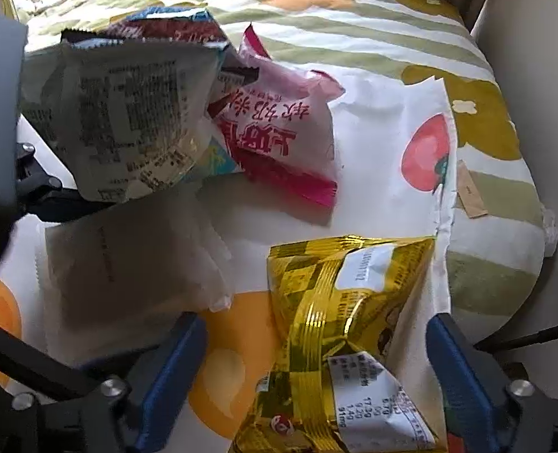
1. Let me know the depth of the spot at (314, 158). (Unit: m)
About 0.206m.
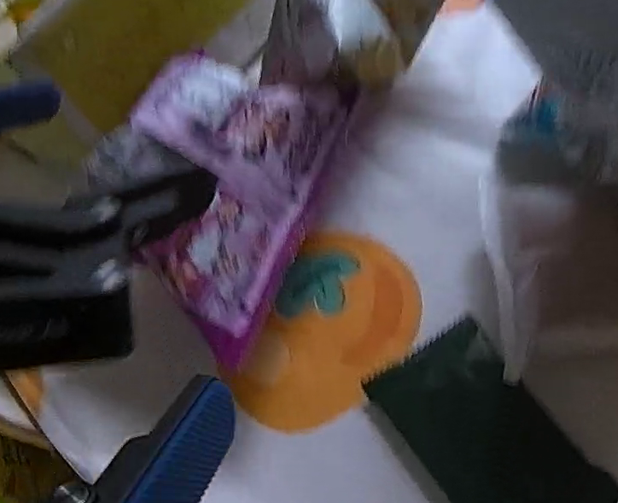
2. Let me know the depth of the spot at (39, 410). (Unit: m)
About 0.248m.
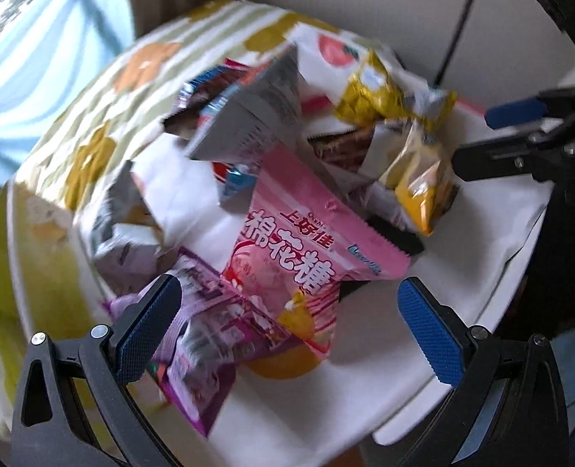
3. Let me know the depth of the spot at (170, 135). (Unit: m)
About 0.344m.
